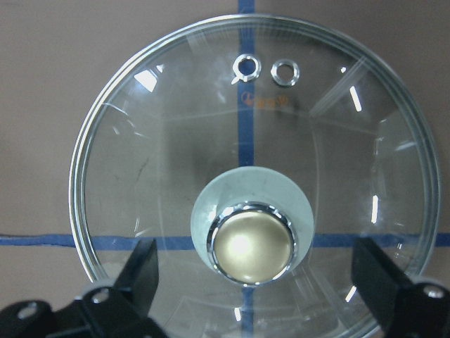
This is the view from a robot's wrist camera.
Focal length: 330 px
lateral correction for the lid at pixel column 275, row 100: Right
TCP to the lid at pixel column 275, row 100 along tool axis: 60 millimeters
